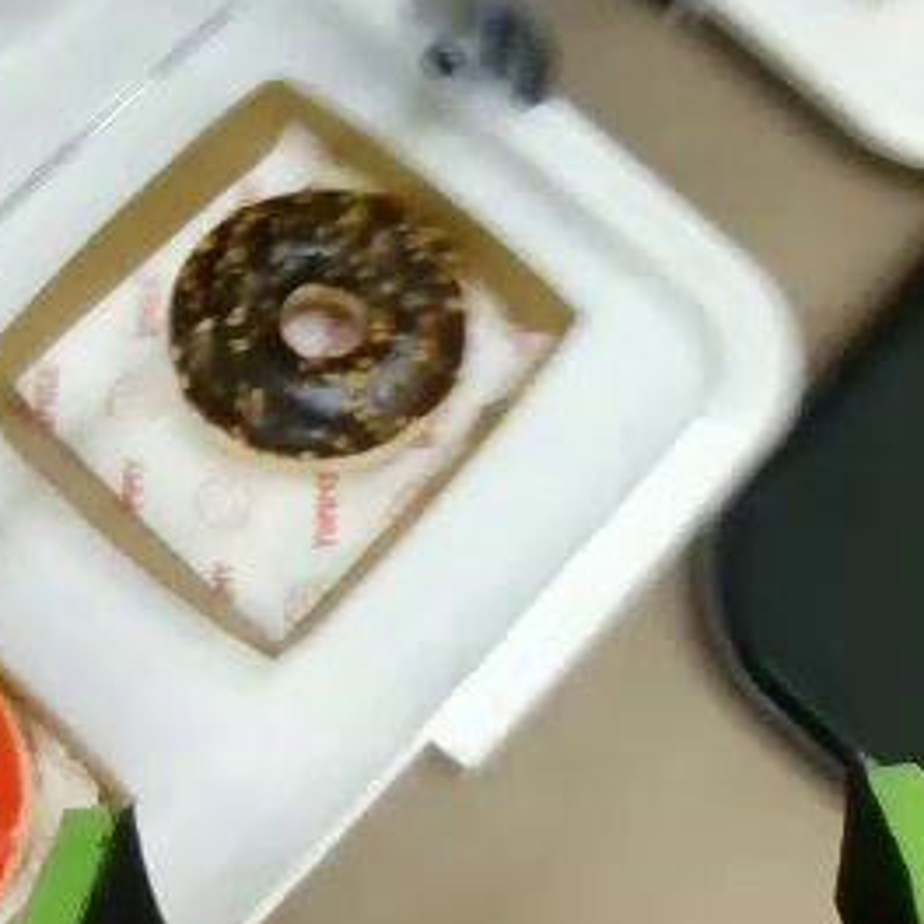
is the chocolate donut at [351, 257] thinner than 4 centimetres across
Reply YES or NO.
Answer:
NO
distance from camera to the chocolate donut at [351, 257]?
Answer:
~38.6 centimetres
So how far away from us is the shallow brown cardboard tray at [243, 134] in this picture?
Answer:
~40.7 centimetres
